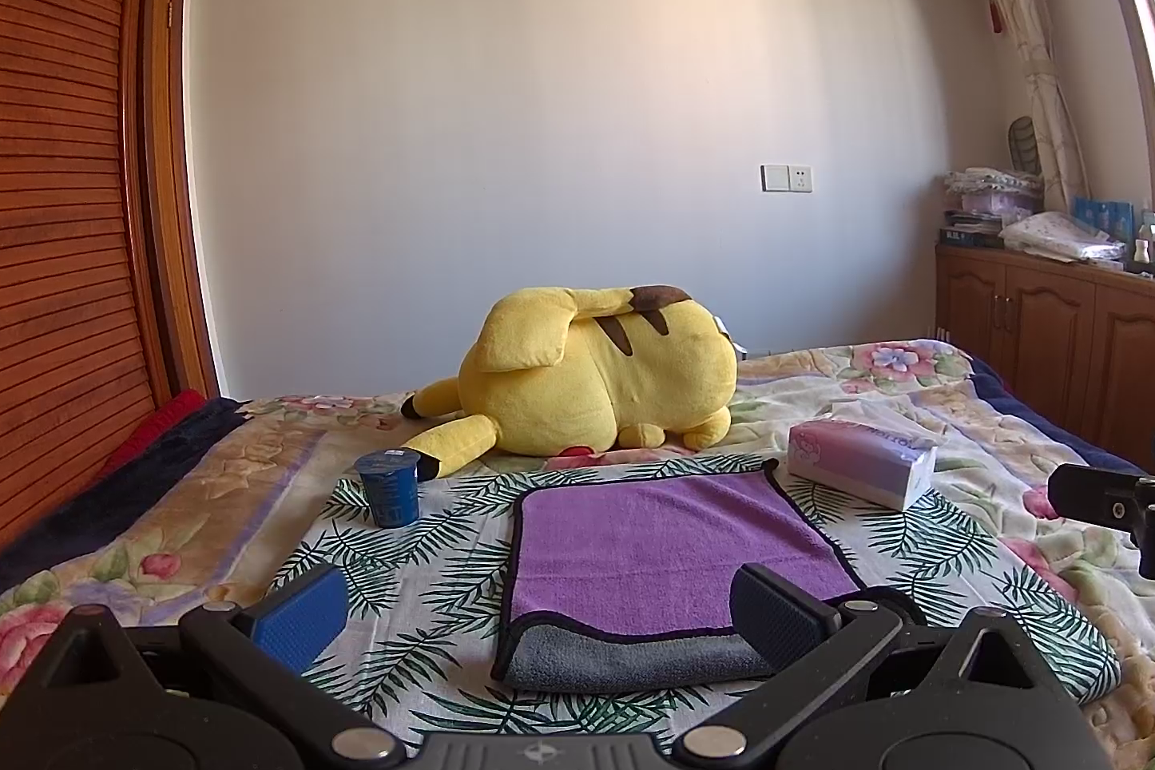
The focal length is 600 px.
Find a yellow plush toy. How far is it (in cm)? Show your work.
Location: (561, 370)
Opposite edges: (559, 288), (576, 446)
Span in pixels = √((576 − 559)² + (446 − 288)²) = 159 px
True span ≈ 21.5 cm
Depth = focal length × true span / span in pixels = 600 × 21.5 / 159 = 81.1 cm
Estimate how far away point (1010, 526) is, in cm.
49.5
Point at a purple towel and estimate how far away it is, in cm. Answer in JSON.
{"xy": [633, 564], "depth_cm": 48.9}
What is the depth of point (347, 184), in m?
1.651
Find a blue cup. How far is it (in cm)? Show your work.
Location: (388, 474)
Opposite edges: (387, 450), (387, 527)
Span in pixels = 527 − 450 = 77 px
True span ≈ 8.0 cm
Depth = focal length × true span / span in pixels = 600 × 8.0 / 77 = 62.3 cm
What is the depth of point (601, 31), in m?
1.496
